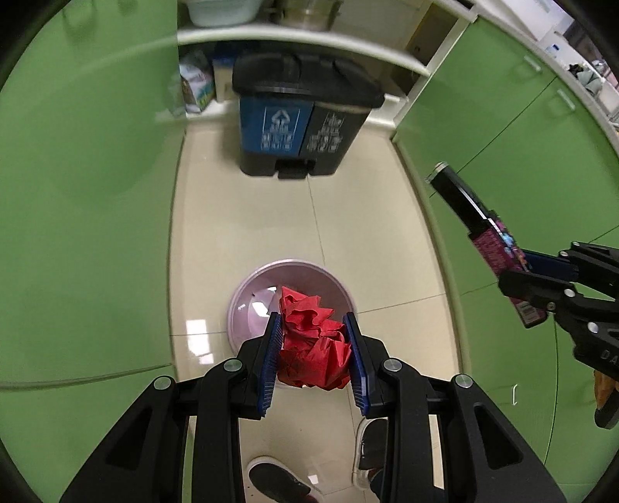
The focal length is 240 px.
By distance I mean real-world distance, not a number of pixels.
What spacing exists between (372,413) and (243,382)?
45mm

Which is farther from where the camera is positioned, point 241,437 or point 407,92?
point 407,92

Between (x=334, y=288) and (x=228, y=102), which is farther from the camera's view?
(x=228, y=102)

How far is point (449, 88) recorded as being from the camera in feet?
1.90

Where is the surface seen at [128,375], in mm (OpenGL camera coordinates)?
(-283, -175, -255)

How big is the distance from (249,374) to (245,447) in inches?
25.94

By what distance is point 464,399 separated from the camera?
0.181 feet

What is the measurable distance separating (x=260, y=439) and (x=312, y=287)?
47.0 cm

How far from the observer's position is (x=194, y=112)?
0.69 meters

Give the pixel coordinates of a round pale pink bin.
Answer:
[255,298]

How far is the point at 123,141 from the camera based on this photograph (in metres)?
0.27

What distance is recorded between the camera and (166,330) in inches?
19.16

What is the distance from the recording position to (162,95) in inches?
16.22

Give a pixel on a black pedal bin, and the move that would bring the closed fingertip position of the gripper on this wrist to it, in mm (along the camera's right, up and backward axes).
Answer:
(302, 116), offset (-24, 418, -411)

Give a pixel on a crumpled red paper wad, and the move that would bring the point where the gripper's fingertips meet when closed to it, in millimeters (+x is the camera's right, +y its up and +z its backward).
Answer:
(313, 341), offset (1, -2, 22)

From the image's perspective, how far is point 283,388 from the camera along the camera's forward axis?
57.8 centimetres

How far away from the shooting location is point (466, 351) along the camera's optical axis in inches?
27.36

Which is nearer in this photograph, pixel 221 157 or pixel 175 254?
pixel 175 254

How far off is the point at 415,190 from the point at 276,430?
1.03 m

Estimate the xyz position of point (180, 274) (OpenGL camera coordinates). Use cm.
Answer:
(-38.1, -3.6, -61.5)
